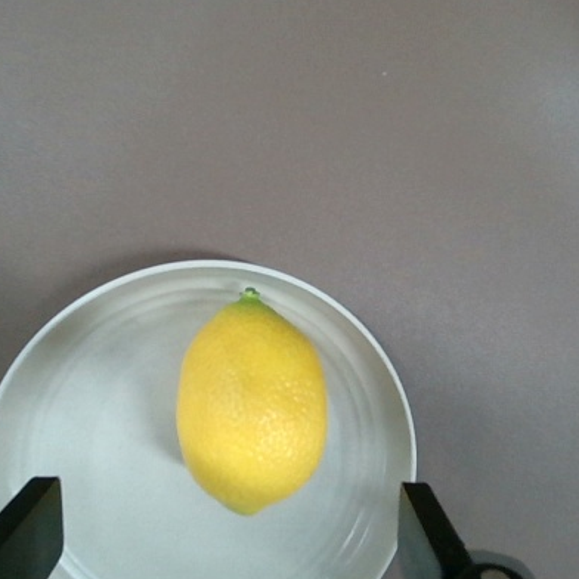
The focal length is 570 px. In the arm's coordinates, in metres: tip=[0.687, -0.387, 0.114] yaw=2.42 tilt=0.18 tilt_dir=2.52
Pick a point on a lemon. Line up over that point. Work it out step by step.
Lemon: at (250, 405)
Where the gripper would land: (214, 447)
Error right in the picture ≈ 0.014 m
Error up in the picture ≈ 0.016 m
Picture right, in the arm's axes = (cos(yaw), sin(yaw)) = (cos(2.42), sin(2.42)) = (-0.751, 0.661)
Picture up, in the arm's axes = (-sin(yaw), cos(yaw)) = (-0.661, -0.751)
Move = error right * picture right + error up * picture up = 0.014 * (-0.751, 0.661) + 0.016 * (-0.661, -0.751) = (-0.021, -0.003) m
Target = tip + move = (0.687, -0.387) + (-0.021, -0.003) = (0.666, -0.390) m
Distance to move = sqrt((-0.021)^2 + (-0.003)^2) = 0.021 m
Lined up already (within 0.02 m)? 0.021 >= 0.02, so no
